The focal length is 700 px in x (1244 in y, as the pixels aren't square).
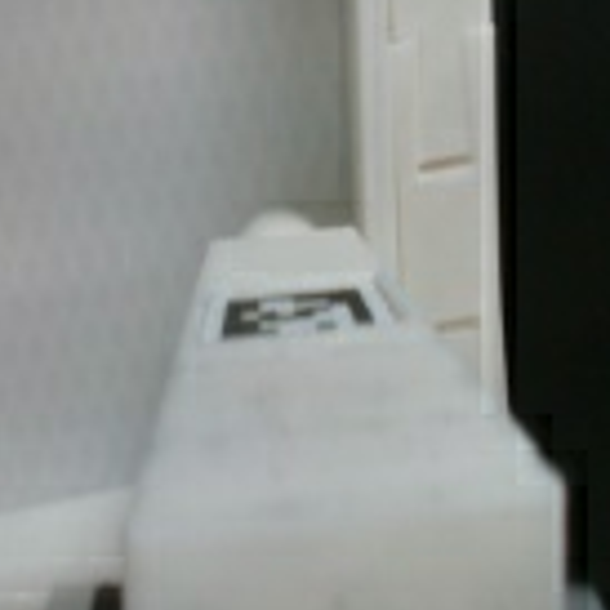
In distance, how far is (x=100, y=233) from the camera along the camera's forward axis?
17.1 centimetres

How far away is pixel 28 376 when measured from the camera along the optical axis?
0.173m

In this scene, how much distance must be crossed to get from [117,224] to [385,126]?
0.068 metres

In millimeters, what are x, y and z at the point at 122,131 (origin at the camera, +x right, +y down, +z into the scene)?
(-44, -24, 169)

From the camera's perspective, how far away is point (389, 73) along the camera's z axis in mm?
145

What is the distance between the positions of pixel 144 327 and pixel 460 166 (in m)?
0.079

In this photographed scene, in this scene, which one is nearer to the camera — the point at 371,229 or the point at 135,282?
the point at 371,229

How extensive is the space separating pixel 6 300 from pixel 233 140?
60 mm

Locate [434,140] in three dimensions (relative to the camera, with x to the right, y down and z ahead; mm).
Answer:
(27, -19, 147)

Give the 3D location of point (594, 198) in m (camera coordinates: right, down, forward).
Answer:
(0.072, -0.015, 0.178)

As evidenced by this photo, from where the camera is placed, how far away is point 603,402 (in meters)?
0.184

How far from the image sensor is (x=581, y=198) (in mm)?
178

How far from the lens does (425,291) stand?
15.0 centimetres

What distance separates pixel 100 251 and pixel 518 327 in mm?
105

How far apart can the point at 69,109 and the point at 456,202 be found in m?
0.092

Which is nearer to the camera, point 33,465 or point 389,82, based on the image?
point 389,82

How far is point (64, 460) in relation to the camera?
0.576 ft

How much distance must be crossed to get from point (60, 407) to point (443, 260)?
0.314 feet

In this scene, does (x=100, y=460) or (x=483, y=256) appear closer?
(x=483, y=256)

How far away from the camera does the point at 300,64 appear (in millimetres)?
169

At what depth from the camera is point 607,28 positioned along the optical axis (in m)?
0.174
